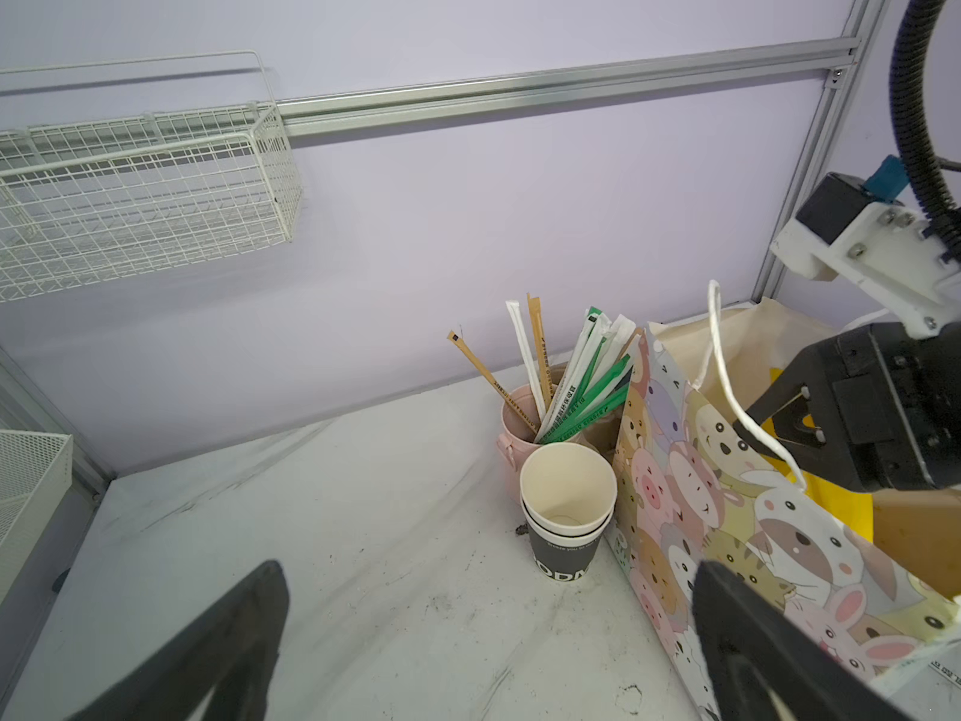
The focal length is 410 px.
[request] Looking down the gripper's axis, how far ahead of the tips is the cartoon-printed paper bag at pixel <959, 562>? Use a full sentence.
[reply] For the fingertips to be even with the cartoon-printed paper bag at pixel <959, 562>, the arm must advance 4.3 inches.
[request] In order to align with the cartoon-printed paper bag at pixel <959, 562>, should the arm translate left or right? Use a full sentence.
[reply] In this image, the cartoon-printed paper bag at pixel <959, 562> sits on the gripper's right.
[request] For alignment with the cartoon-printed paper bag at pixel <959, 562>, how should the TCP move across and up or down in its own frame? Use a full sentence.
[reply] The alignment correction needed for the cartoon-printed paper bag at pixel <959, 562> in the tool frame is 11.6 inches to the right and 5.3 inches down.
